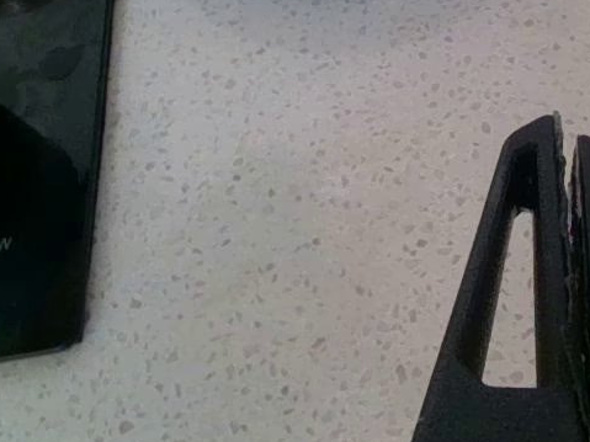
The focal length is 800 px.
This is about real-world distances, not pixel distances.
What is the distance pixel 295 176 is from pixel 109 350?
9.1 centimetres

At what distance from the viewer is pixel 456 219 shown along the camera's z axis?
29.3 centimetres

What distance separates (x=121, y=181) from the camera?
0.34 m

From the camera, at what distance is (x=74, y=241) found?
333 millimetres

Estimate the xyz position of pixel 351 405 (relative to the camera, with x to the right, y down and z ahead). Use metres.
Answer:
(0.020, 0.063, 0.277)

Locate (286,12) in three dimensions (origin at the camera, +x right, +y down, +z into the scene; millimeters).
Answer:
(-3, -91, 356)

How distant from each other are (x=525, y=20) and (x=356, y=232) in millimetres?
115

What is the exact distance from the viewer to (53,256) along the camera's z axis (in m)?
0.33

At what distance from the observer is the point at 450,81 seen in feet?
1.04

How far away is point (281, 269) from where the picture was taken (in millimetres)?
306

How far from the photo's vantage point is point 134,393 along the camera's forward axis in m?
0.30

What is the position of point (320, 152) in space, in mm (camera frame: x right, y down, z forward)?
(11, -27, 321)

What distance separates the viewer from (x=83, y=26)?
0.38 m

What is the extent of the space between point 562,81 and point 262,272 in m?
0.14

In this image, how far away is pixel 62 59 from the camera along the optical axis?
0.37 m

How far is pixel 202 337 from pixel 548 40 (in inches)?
7.01

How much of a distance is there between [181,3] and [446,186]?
0.507 feet

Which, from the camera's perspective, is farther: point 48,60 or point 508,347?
point 48,60

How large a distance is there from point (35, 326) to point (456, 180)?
162 millimetres
